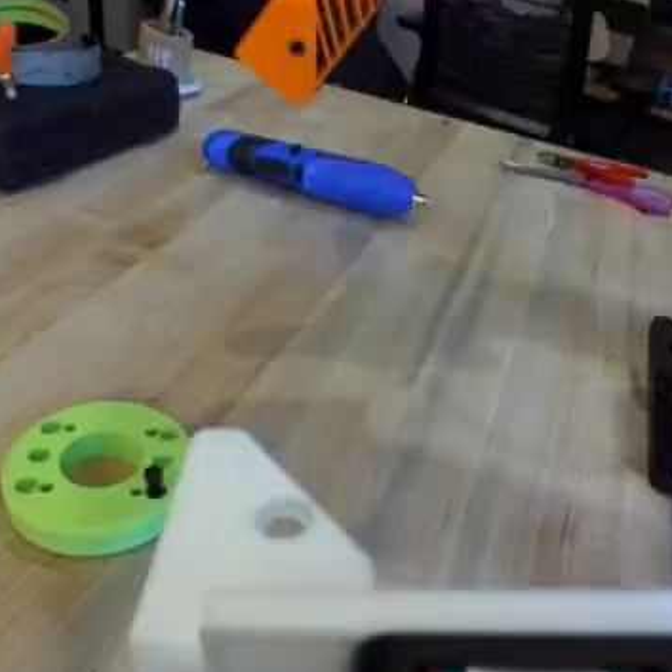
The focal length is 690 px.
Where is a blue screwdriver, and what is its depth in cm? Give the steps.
Pixel: (311, 172)
Opposite edges: (204, 141), (422, 203)
Size in pixels = sqrt((422 - 204)^2 + (203 - 141)^2) = 227 px
Actual size ≈ 21.6 cm
Distance from the camera = focal length * actual size / size in pixels = 690 * 21.6 / 227 = 65.7 cm
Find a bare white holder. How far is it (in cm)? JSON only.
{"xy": [244, 549], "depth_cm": 10.4}
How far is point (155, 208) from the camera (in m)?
0.595
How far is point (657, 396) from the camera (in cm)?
47.7
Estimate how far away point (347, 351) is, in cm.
47.6
